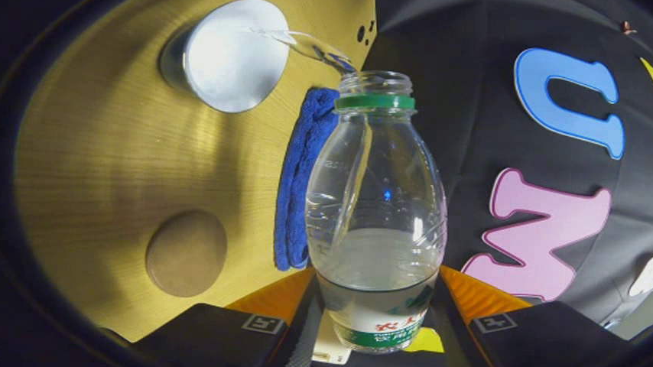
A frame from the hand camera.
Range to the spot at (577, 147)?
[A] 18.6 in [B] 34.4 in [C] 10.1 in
C
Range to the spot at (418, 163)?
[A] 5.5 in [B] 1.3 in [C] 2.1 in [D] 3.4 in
D
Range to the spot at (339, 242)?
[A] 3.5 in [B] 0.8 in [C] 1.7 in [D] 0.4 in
A
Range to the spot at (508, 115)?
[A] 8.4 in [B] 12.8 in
B
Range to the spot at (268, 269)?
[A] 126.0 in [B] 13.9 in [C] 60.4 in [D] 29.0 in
B
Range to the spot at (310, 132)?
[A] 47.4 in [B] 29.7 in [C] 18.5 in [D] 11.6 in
D
